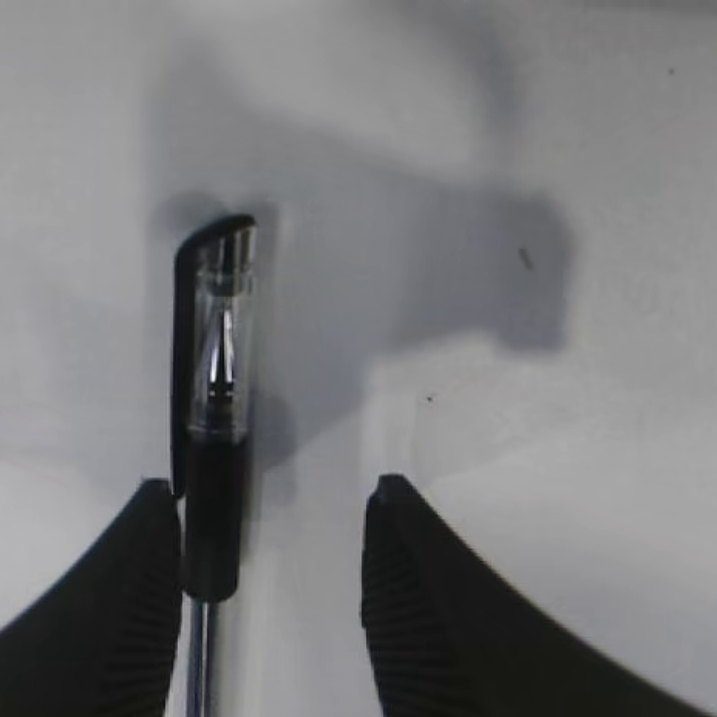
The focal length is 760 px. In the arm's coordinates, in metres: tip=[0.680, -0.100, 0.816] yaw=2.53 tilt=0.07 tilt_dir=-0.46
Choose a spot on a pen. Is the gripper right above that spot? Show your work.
Pen: at (217, 402)
Spot straight below the gripper: (270, 447)
Gap right in the picture ≈ -0.009 m
Gap up in the picture ≈ 0.012 m
Picture right, in the arm's axes = (cos(yaw), sin(yaw)) = (cos(2.53), sin(2.53)) = (-0.819, 0.574)
Picture up, in the arm's axes = (-sin(yaw), cos(yaw)) = (-0.574, -0.819)
Move = gap right × picture right + gap up × picture up = -0.009 × (-0.819, 0.574) + 0.012 × (-0.574, -0.819) = (0.000, -0.015) m
Target = tip + move = (0.680, -0.100) + (0.000, -0.015) = (0.680, -0.115) m
Length of the move = √(0.000² + (-0.015)²) = 0.015 m
Lined up (within 0.02 m)? 0.015 < 0.02, so yes
